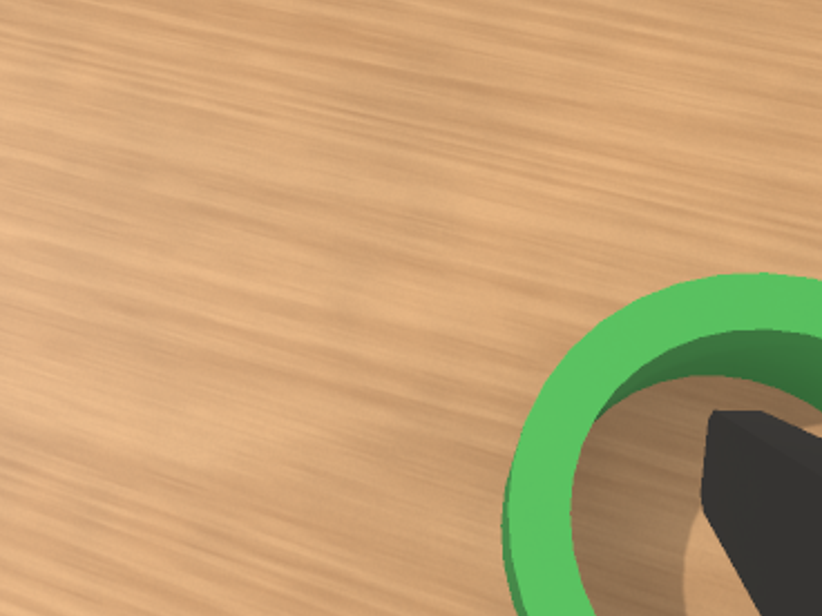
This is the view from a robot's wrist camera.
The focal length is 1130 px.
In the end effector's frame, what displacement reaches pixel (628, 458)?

0.075 m right; 0.057 m down; 0.117 m forward.

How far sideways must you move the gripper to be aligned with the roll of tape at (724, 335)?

0.082 m right.

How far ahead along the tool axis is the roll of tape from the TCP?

Approx. 0.088 m.

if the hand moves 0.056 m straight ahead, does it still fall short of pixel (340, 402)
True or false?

True.

